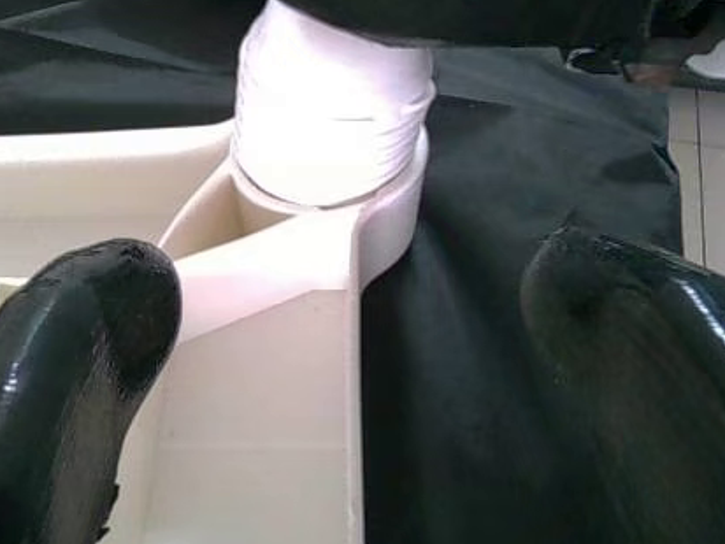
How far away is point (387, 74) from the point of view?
17.4 cm

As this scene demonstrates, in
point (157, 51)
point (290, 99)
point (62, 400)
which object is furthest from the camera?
point (157, 51)

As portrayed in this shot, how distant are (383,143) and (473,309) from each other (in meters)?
0.08

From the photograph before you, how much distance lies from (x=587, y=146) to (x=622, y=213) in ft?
0.12

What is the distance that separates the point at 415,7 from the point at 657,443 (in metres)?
0.08

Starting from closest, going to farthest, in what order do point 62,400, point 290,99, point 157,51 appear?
1. point 62,400
2. point 290,99
3. point 157,51

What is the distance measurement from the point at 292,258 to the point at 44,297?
13.5 cm

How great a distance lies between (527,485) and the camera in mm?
212

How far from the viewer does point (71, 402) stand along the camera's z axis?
0.210 ft

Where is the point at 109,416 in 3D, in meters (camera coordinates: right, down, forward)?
(-0.028, 0.016, 0.078)

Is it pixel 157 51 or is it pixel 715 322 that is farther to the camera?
pixel 157 51

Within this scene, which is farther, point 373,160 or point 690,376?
point 373,160

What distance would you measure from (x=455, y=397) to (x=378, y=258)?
0.05m

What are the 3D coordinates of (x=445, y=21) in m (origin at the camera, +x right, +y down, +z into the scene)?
(0.014, -0.044, 0.126)

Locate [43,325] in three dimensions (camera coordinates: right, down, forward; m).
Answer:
(-0.031, 0.005, 0.068)

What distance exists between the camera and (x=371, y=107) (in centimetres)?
18.2

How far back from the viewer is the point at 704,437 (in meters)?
0.07

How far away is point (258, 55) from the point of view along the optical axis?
0.18m

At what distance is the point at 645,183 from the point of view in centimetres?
28.7

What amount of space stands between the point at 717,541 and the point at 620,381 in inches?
0.73

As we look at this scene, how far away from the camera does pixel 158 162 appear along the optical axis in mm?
240

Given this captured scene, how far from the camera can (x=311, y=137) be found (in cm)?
18.8

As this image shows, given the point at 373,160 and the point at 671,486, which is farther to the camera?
the point at 373,160
